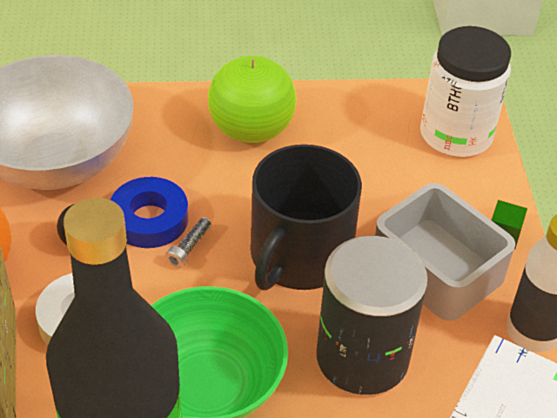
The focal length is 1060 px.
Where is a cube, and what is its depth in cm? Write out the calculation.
Location: (509, 218)
Opposite edges: (491, 219), (521, 228)
Apparent span = sqrt((521 - 491)^2 + (228 - 219)^2) = 31 px
Physical span ≈ 2.6 cm
Distance from the camera = focal length * physical span / apparent span = 1060 * 2.6 / 31 = 88.9 cm
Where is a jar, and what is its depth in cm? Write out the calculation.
Location: (466, 91)
Opposite edges: (453, 155), (479, 27)
Apparent span = sqrt((479 - 453)^2 + (155 - 27)^2) = 131 px
Physical span ≈ 12.0 cm
Distance from the camera = focal length * physical span / apparent span = 1060 * 12.0 / 131 = 97.1 cm
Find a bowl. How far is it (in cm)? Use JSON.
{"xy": [224, 351], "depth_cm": 83.9}
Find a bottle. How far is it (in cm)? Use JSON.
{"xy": [110, 329], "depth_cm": 57.0}
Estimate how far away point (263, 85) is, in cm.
95.6
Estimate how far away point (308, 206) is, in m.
0.940
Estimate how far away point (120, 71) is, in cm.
243.0
